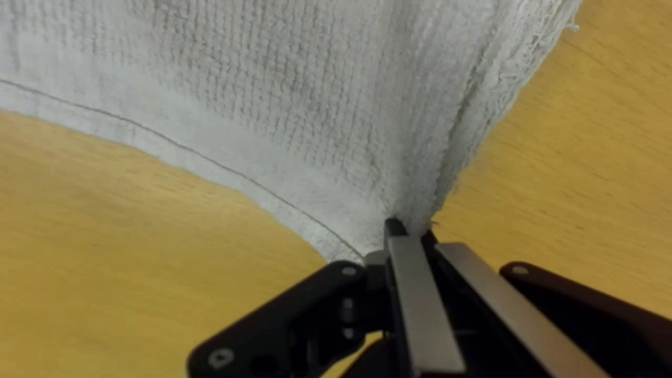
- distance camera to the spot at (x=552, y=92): 207 millimetres
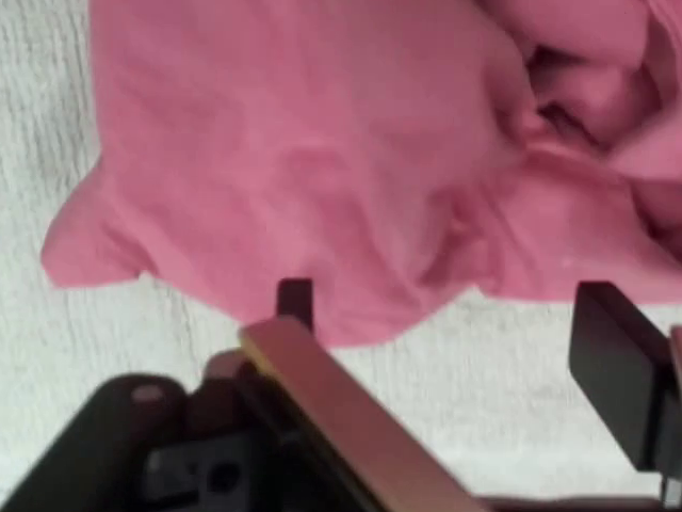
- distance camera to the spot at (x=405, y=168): 241 millimetres
